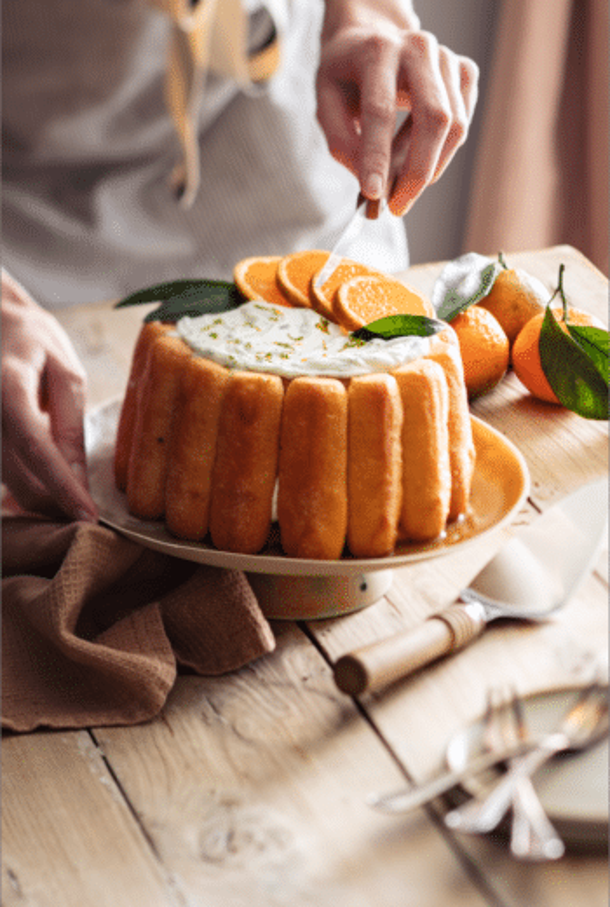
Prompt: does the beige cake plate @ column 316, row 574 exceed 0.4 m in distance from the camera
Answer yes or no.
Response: Yes.

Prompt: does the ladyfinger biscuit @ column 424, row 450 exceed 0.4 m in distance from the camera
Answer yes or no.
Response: Yes.

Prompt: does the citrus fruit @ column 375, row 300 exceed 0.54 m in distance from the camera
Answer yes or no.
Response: Yes.

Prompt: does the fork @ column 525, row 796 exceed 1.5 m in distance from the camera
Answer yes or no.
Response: No.

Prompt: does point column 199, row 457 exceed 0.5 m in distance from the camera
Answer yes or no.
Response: Yes.

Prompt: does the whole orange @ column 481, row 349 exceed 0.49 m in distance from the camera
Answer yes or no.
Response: Yes.

